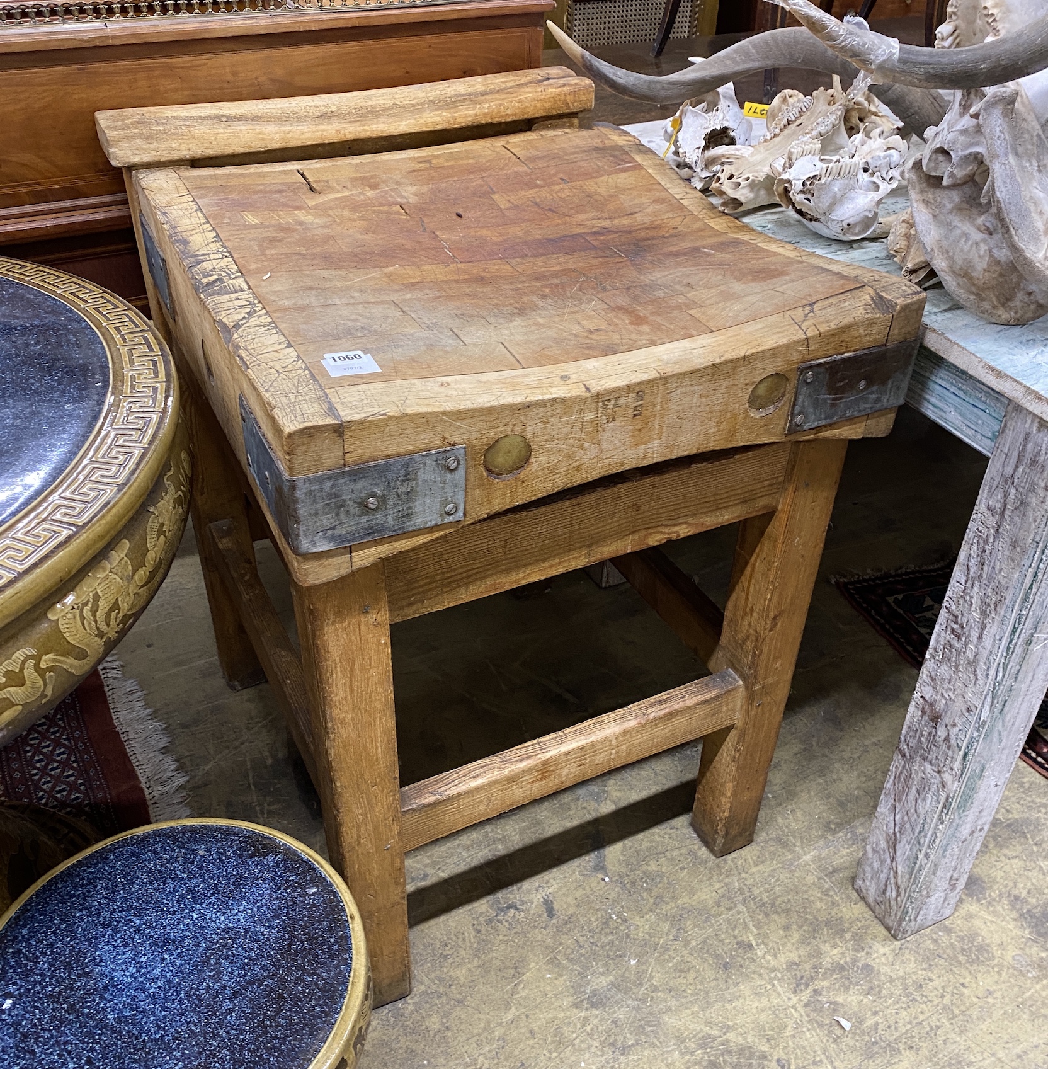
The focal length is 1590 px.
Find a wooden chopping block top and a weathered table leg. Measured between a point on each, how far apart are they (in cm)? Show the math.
Wooden chopping block top: at (497, 326), depth ≈ 155.9 cm
Weathered table leg: at (359, 756), depth ≈ 167.5 cm
Offset in the image plane ≈ 46.1 cm
Depth offset = 167.5 − 155.9 = 11.6 cm
Total distance = √(offset in the image plane² + depth offset²) = √(46.1² + 11.6²) = 47.5 cm
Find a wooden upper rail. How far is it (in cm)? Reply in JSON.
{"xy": [334, 119], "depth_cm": 193.3}
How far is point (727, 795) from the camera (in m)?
2.04
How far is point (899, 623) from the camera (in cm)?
254.6
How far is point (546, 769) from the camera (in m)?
1.81
